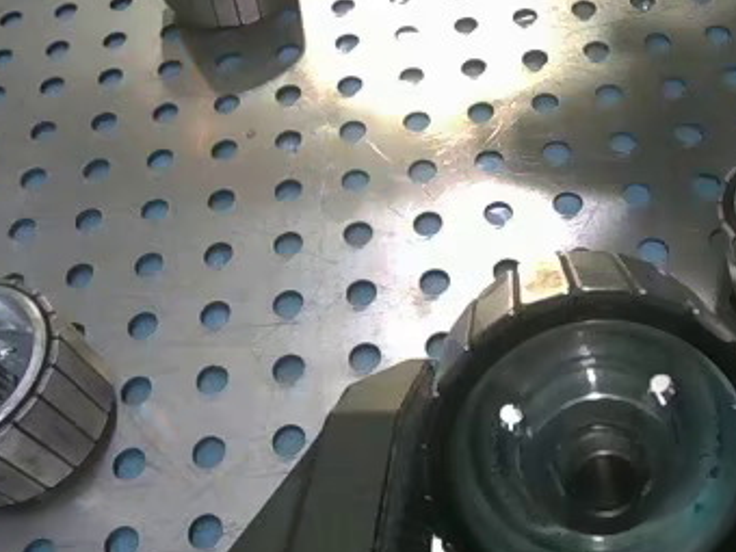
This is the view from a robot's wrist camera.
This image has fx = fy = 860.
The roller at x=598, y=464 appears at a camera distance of 3.6 inches.
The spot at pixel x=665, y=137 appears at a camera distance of 6.9 inches.
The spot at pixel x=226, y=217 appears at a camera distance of 7.2 inches.
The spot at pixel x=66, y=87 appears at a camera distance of 8.4 inches.
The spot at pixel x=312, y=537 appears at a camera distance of 2.8 inches.
